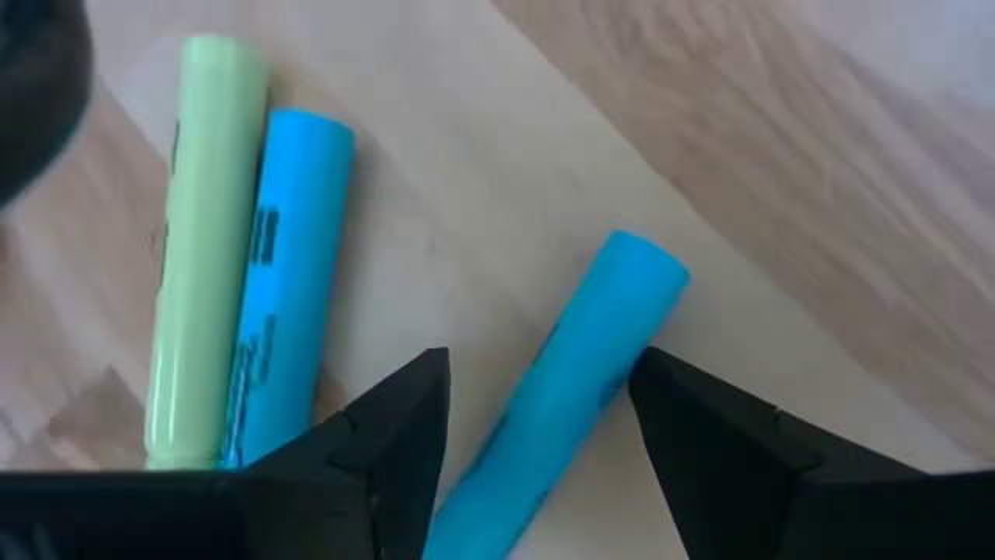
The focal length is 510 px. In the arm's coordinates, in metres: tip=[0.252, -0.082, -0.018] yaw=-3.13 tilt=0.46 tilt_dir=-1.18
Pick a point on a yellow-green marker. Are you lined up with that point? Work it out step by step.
Yellow-green marker: pixel (223, 77)
Going straight down, the gripper lands at: (547, 372)
Gap right in the picture ≈ -0.067 m
Gap up in the picture ≈ 0.064 m
Picture right, in the arm's axes = (cos(yaw), sin(yaw)) = (cos(-3.13), sin(-3.13)) = (-1.000, -0.012)
Picture up, in the arm's axes = (-sin(yaw), cos(yaw)) = (0.012, -1.000)
Move = gap right × picture right + gap up × picture up = -0.067 × (-1.000, -0.012) + 0.064 × (0.012, -1.000) = (0.068, -0.063) m
Target = tip + move = (0.252, -0.082) + (0.068, -0.063) = (0.320, -0.145) m
Length of the move = √(0.068² + (-0.063)²) = 0.093 m
Lined up (within 0.02 m)? 0.093 ≥ 0.02, so no
